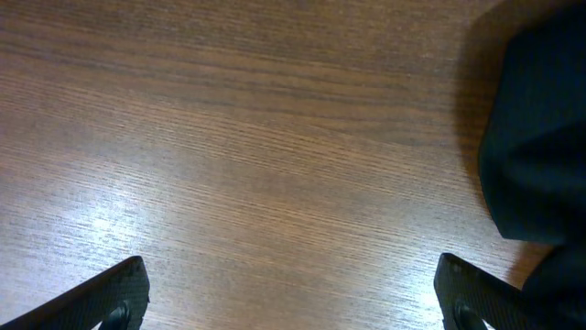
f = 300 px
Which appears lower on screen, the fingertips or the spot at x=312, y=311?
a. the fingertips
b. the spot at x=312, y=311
b
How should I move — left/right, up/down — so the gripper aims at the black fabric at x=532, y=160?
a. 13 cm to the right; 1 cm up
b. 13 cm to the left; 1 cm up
a
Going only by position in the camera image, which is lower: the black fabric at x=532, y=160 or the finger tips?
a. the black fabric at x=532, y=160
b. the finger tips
b
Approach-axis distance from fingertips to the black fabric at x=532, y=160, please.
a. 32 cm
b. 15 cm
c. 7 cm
c
